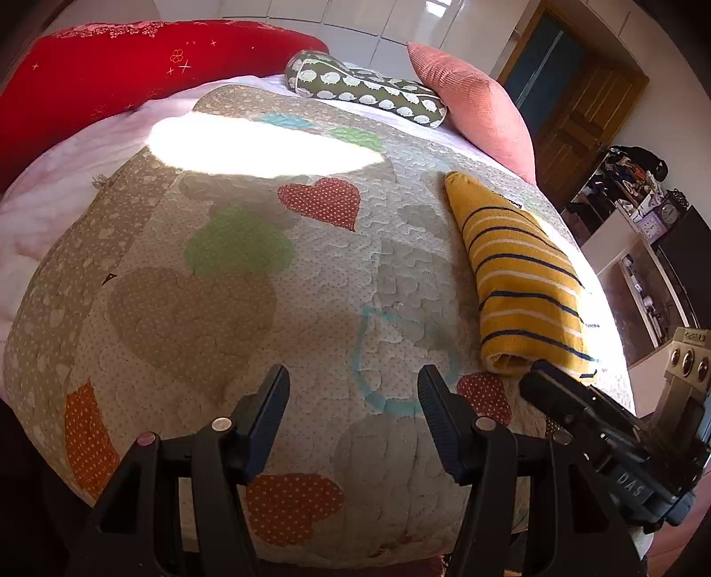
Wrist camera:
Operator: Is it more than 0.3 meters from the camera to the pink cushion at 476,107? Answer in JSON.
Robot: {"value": true}
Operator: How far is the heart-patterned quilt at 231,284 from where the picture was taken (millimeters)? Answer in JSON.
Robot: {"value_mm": 191}
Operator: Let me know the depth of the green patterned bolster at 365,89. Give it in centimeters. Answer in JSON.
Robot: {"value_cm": 48.8}
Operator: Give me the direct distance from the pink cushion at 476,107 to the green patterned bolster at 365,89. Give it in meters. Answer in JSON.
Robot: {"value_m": 0.252}
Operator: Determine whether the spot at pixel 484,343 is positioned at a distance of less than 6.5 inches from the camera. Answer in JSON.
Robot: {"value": false}
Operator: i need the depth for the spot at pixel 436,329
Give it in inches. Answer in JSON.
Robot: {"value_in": 8.9}
